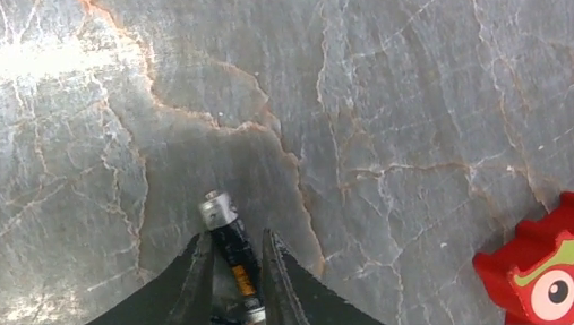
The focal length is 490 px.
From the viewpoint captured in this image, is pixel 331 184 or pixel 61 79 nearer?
pixel 61 79

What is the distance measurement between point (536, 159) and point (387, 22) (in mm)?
76

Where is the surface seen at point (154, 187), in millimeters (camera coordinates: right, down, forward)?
(-40, 8, 146)

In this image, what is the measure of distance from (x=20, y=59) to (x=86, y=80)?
0.019 meters

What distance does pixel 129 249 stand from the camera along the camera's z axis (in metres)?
0.145

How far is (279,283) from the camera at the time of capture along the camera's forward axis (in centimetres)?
10.1

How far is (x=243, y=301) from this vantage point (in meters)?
0.155

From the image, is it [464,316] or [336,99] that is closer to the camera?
[336,99]

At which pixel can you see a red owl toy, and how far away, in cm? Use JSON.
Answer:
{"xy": [573, 267], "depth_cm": 17.2}

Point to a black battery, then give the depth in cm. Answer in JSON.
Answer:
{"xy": [232, 253], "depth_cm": 14.9}

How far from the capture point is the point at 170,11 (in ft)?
0.471

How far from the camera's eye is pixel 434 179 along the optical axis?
0.573ft

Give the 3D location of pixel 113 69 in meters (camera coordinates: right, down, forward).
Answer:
(-0.051, -0.027, 0.140)

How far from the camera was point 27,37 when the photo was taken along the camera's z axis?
0.132m

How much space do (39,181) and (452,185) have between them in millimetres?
136

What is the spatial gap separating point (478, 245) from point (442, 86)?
59 millimetres

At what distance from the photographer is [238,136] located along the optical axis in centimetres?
15.2

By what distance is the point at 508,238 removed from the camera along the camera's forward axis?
186 mm

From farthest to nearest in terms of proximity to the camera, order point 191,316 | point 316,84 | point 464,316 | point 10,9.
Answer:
1. point 464,316
2. point 316,84
3. point 10,9
4. point 191,316
